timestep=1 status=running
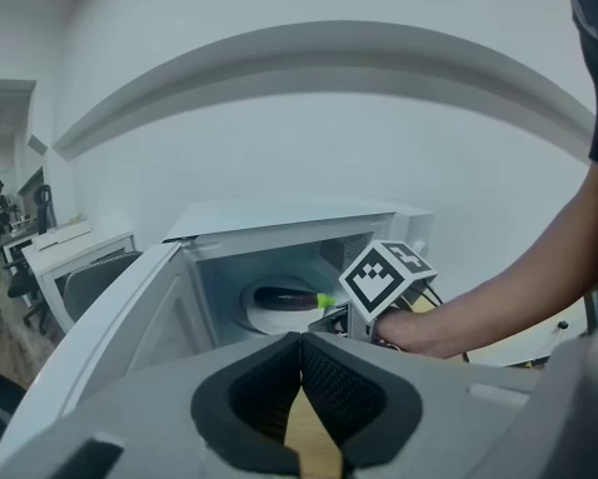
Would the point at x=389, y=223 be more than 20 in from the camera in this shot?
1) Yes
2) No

2)

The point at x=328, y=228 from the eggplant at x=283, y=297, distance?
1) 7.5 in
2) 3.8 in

1)

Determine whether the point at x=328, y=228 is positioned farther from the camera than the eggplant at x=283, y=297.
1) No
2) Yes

1)

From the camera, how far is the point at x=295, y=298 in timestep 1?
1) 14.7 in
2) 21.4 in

1)

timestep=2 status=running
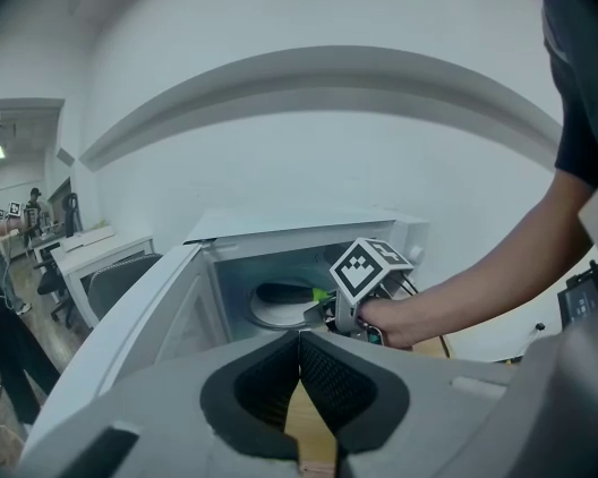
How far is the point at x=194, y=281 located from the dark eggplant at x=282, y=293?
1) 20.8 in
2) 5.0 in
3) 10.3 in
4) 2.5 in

3)

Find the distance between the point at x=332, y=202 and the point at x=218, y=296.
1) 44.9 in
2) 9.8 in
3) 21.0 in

3)

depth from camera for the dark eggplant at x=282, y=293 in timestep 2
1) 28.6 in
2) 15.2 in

2)

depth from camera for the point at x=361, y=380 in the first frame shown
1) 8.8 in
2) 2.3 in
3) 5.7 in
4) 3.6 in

2)

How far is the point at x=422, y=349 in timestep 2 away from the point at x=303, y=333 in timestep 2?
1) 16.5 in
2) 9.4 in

1)

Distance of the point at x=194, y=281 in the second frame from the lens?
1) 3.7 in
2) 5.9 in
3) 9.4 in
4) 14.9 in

2)

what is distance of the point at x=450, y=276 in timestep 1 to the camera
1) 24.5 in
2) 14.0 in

1)

